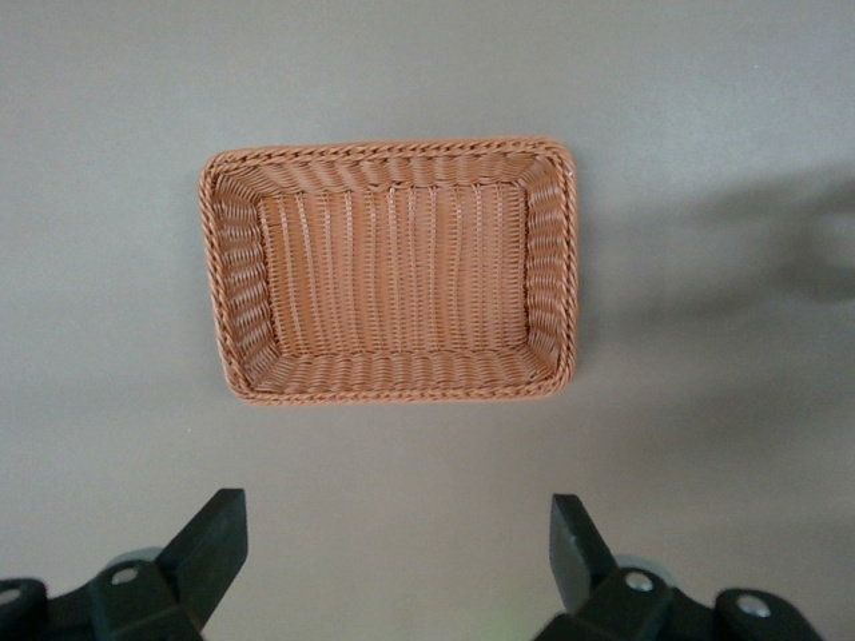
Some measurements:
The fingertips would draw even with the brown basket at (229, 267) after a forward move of 35 cm.
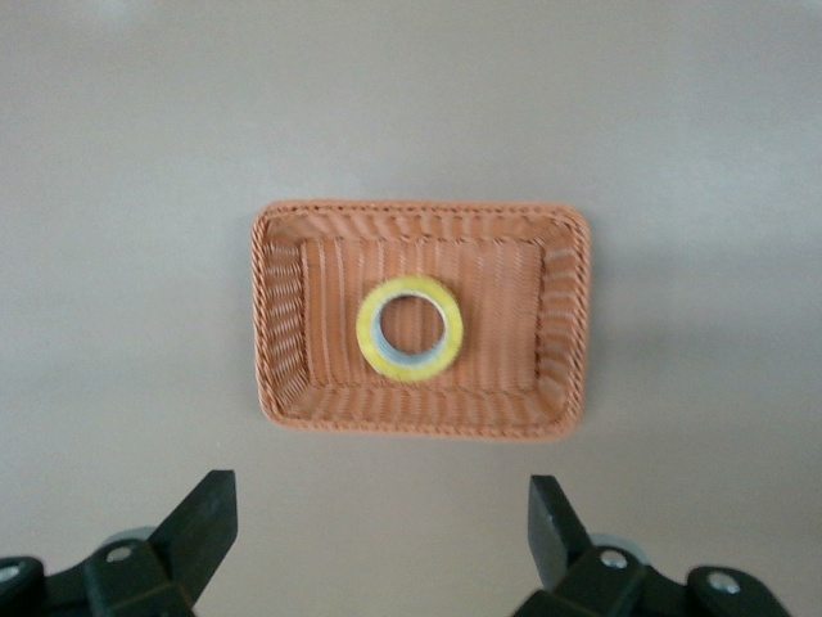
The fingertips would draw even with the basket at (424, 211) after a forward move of 35 cm.
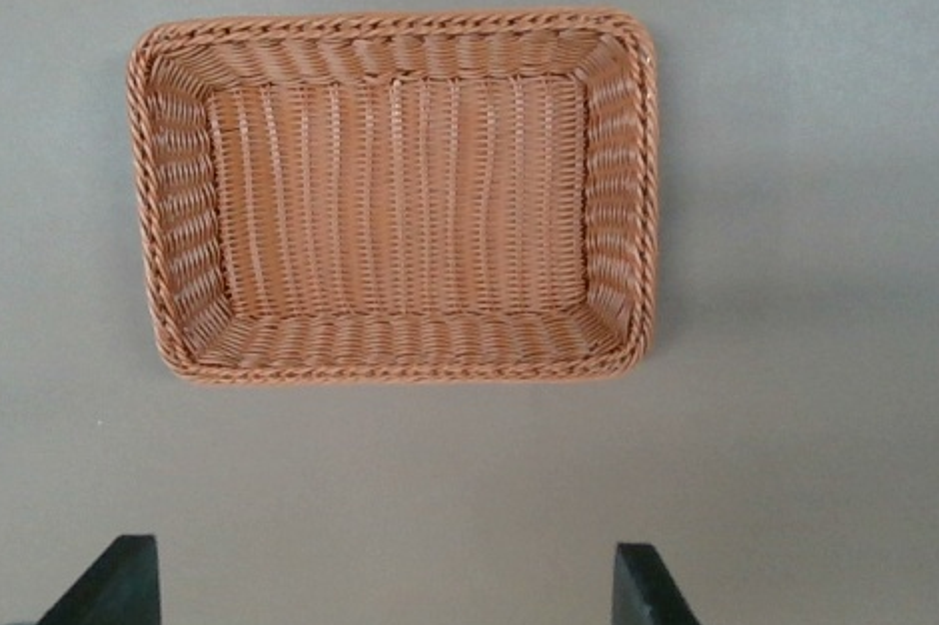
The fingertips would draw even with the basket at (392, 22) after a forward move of 35 cm.
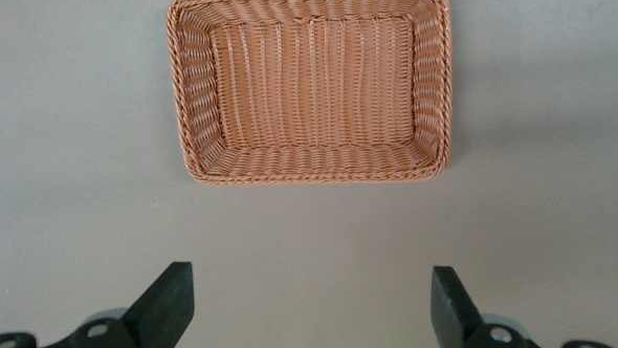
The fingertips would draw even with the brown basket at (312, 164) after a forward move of 39 cm.
